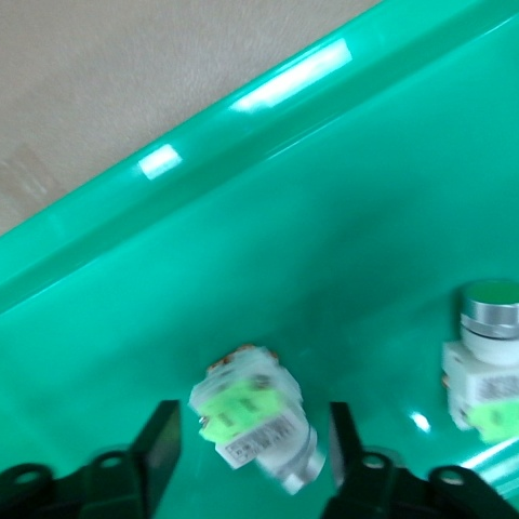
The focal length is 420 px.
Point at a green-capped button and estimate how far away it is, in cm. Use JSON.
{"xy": [256, 423], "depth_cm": 16.9}
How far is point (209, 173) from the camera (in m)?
0.158
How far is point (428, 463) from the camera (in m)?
0.220
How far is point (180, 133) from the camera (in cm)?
14.4
